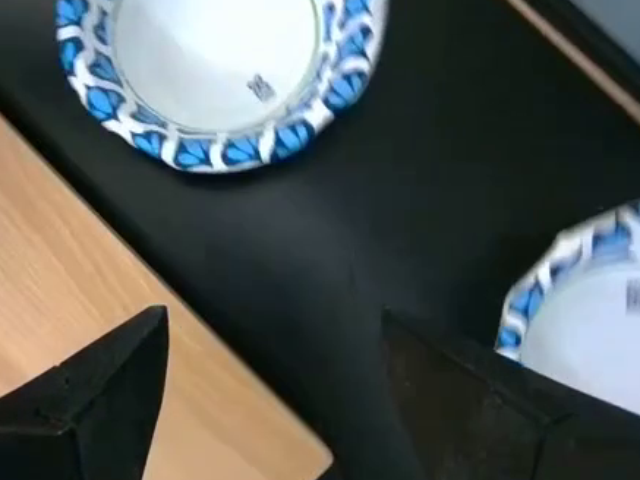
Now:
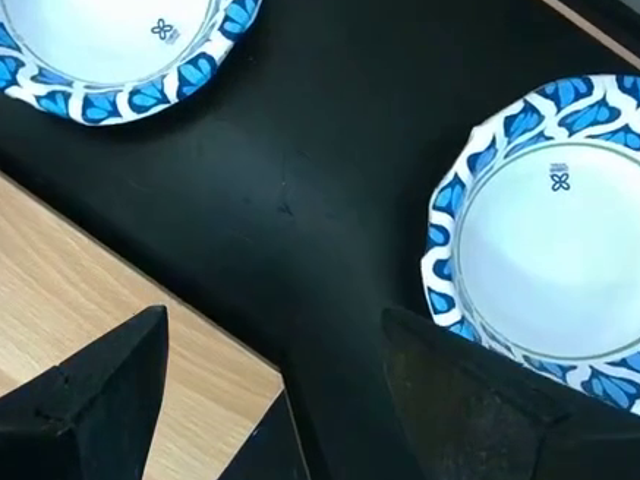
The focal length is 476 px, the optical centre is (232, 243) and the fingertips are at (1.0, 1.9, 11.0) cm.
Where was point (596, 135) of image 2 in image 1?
out of view
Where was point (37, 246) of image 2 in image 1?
[107, 279]
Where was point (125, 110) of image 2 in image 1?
[216, 160]
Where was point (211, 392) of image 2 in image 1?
[254, 455]
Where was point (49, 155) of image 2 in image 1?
[130, 189]
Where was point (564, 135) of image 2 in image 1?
out of view
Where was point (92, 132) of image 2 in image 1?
[180, 176]
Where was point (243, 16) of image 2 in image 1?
[349, 93]
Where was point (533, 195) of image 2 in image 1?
[606, 313]
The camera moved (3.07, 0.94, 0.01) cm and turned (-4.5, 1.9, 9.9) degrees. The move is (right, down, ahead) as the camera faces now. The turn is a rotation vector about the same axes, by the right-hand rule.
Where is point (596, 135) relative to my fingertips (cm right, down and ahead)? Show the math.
In image 1: out of view, so can't triangulate
Estimated depth: about 26.5 cm
Right of the camera: about 20.6 cm
Down from the camera: about -6.1 cm
From the fingertips = (right, down, depth) - fingertips = (20.6, -6.1, 26.5) - (1.0, 1.9, 11.0) = (19.6, -8.0, 15.5) cm
Between the fingers? no
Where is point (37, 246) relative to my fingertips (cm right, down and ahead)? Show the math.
In image 1: (107, 279)
Lens distortion: small
With the camera's turn undone = (107, 279) rotated by (4.5, -1.9, -9.9) degrees = (96, 264)
Disparity in x = 96 - 37 = 59 px
Pixels from centre = 96 - 232 = -136 px
Depth = (focal length * move right - pixels from centre * move ahead) / disparity = (476 * 3.07 - (-136) * 0.01) / 59 = (1461.32 - (-1.36)) / 59 = 1462.68 / 59 = 24.8 cm
Right of the camera = (x - centre x) * depth / focal length = (37 - 232) * 24.8 / 476 = -10.2 cm
Down from the camera = (y - centre y) * depth / focal length = (246 - 243) * 24.8 / 476 = 0.2 cm
From the fingertips = (right, down, depth) - fingertips = (-10.2, 0.2, 24.8) - (1.0, 1.9, 11.0) = (-11.2, -1.7, 13.8) cm
Between the fingers? no
